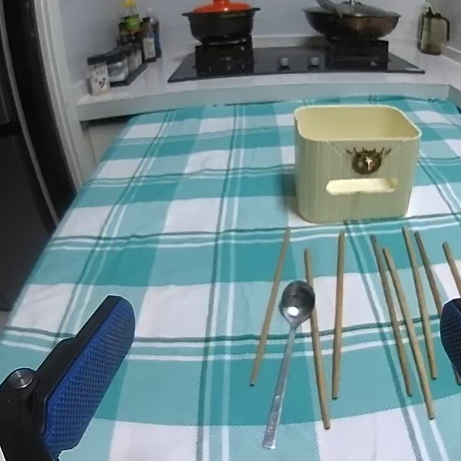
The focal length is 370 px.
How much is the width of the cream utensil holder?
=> 15.9 centimeters
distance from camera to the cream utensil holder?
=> 44.7 centimeters
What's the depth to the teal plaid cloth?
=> 50.1 centimeters
